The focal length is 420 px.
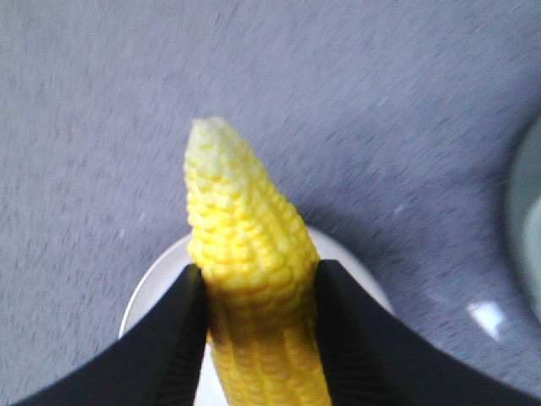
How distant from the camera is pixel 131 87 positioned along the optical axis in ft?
1.230

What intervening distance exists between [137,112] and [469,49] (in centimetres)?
27.8

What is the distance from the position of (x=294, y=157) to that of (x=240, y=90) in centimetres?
7.7

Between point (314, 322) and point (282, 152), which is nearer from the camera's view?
point (314, 322)

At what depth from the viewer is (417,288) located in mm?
301

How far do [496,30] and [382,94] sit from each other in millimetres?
103

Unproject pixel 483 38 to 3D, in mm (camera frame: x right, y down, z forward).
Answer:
(175, -116, 337)

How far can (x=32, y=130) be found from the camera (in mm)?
379

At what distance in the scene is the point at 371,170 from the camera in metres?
0.325

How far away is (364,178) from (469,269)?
9.6cm

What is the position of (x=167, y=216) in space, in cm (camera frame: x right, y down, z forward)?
(-7.6, 2.6, 34.0)

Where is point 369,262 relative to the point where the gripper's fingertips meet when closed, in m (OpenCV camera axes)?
(0.079, 0.027, 0.188)

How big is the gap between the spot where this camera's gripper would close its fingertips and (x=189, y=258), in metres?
0.206

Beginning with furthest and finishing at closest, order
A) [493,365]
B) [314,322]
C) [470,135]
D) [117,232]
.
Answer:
[117,232] > [470,135] > [493,365] > [314,322]

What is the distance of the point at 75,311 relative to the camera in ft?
1.102

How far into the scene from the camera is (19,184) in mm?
369

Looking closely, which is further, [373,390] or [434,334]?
[434,334]

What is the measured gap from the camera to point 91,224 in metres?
0.350

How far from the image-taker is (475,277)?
0.297 meters

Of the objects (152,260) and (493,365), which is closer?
(493,365)

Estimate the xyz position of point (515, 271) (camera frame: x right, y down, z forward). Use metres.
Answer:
(0.175, 0.060, 0.294)

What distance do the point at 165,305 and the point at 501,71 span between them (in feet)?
1.092

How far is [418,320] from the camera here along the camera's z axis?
0.297 m

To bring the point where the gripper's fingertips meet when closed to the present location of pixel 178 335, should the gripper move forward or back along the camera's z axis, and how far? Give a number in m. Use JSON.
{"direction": "back", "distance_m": 0.038}

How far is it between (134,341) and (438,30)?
349 millimetres

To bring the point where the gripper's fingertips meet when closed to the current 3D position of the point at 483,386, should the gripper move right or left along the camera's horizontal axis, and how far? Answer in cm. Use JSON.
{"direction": "right", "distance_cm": 3.2}

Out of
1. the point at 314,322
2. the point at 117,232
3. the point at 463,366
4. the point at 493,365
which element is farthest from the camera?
the point at 117,232
